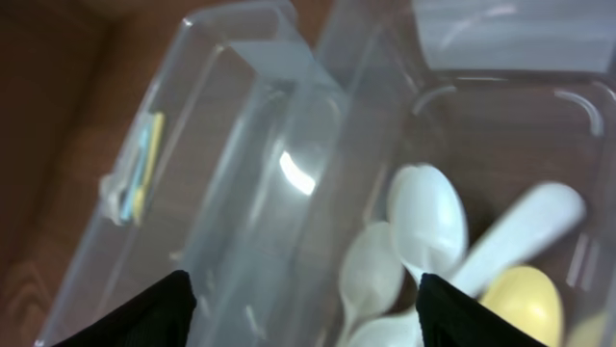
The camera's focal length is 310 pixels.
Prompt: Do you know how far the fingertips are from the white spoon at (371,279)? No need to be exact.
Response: 11 centimetres

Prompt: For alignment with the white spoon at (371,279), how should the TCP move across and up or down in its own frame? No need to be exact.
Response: right: 4 centimetres, down: 7 centimetres

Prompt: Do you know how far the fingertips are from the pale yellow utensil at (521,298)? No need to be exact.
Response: 12 centimetres

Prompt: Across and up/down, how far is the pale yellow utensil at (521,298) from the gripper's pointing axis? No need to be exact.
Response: right: 10 centimetres, down: 5 centimetres

